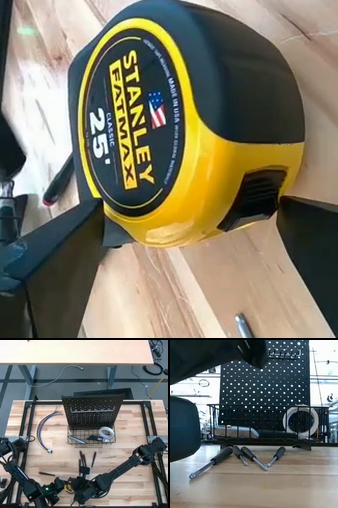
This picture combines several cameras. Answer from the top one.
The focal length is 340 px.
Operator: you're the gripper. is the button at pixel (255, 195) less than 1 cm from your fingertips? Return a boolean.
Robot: False
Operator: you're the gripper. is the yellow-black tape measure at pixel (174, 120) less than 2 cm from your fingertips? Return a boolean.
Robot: False
